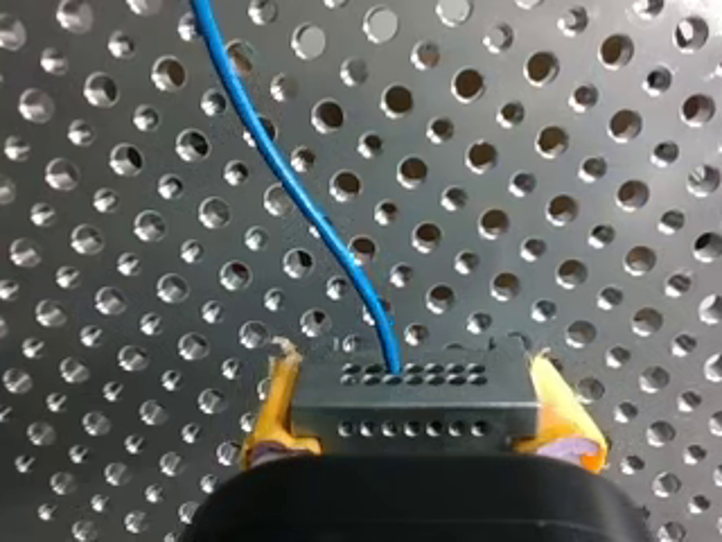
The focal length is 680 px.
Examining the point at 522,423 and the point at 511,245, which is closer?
the point at 522,423

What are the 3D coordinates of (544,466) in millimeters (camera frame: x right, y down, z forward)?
(24, 26, 88)

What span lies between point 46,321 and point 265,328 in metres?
0.069

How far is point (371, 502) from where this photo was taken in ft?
0.275

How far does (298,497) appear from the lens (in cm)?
8.5

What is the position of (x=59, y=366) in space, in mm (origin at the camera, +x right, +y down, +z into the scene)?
(-97, 31, 226)

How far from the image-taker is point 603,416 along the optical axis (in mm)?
216

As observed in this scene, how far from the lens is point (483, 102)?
7.44 inches

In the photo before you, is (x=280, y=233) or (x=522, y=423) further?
(x=280, y=233)

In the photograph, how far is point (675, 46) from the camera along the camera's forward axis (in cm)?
18.1

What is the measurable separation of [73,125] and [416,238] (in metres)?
0.104

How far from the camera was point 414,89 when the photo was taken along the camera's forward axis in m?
0.190

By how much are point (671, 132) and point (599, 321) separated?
5.9 centimetres

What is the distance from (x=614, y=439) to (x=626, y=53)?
12.0 centimetres

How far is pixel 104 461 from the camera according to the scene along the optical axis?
23.6cm

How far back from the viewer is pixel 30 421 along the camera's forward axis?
0.233 metres

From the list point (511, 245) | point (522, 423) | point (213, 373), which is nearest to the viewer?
point (522, 423)

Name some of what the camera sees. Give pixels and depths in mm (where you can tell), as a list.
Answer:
- grey connector (414,396): 120 mm
- blue cable (294,179)
